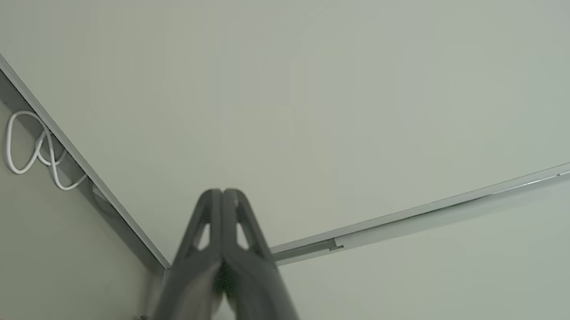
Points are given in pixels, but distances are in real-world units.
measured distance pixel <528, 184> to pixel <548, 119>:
151 millimeters
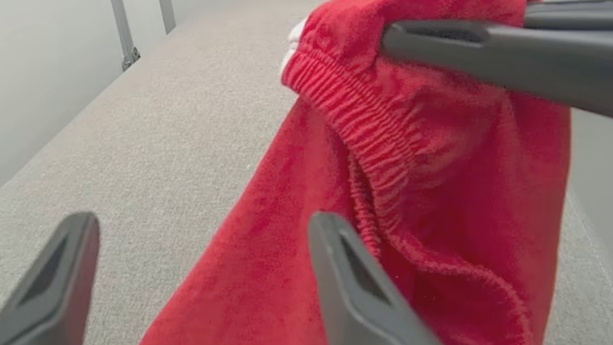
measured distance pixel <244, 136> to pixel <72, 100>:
813 millimeters
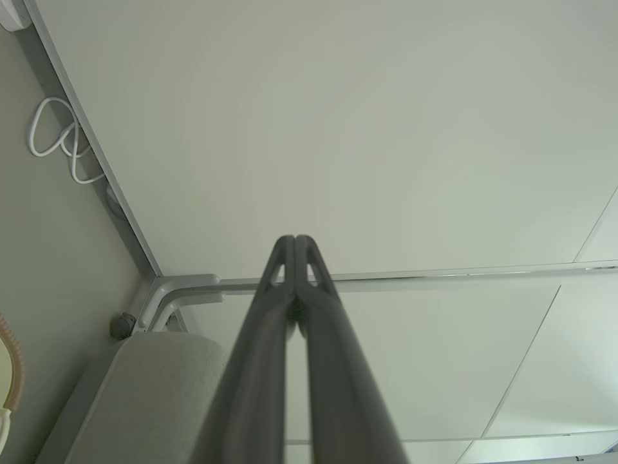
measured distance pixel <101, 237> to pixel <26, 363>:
314 millimeters
